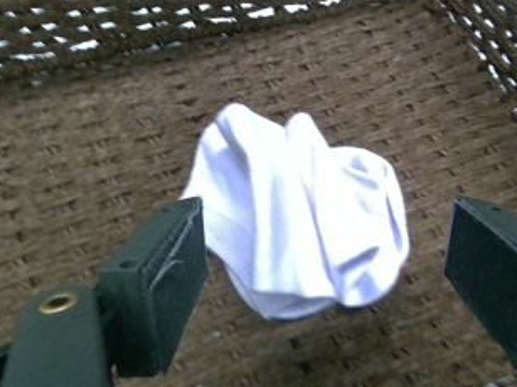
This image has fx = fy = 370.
(1) distance from camera to the brown wicker basket near 69,125?
Solution: I'd say 0.195 metres.
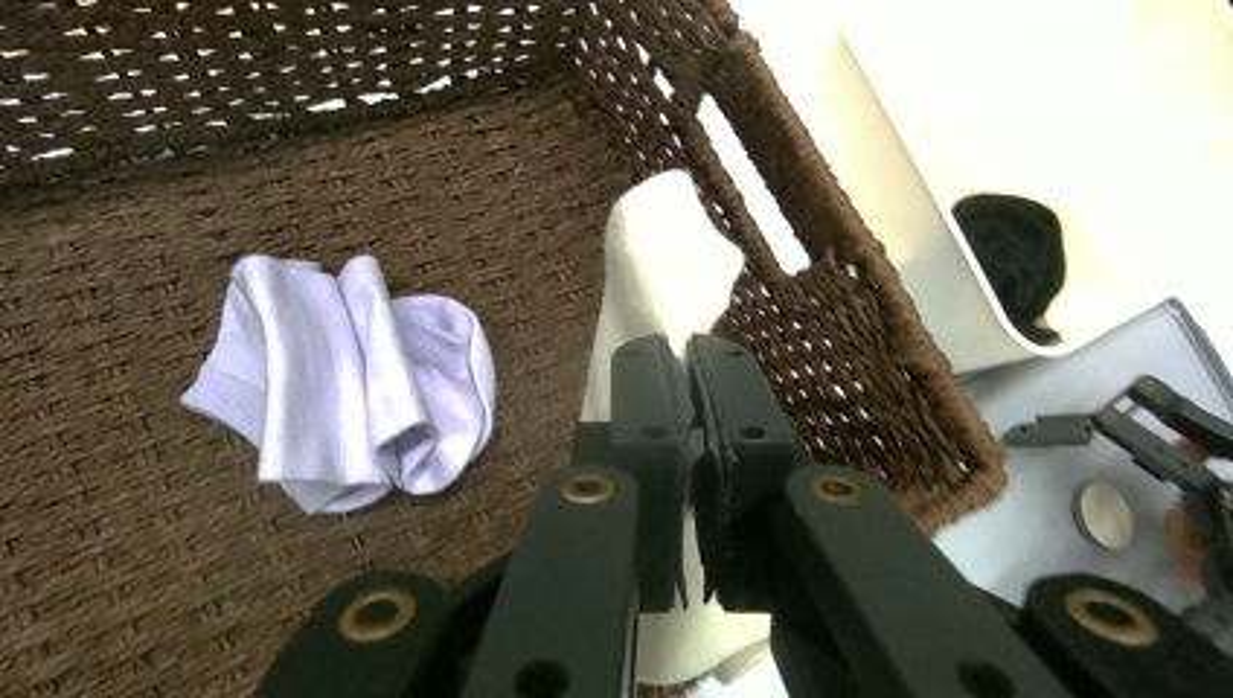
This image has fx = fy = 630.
(2) distance from camera to the cloth near 347,376?
Solution: I'd say 0.229 metres.
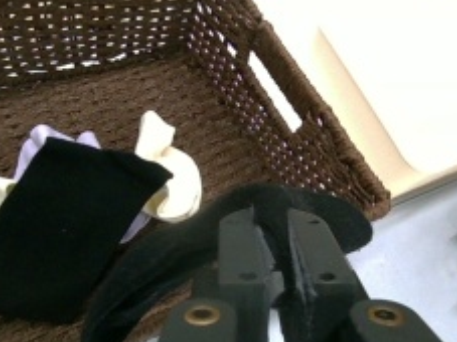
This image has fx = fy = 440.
(3) distance from camera to the black fabric near 31,268?
Solution: I'd say 0.286 metres.
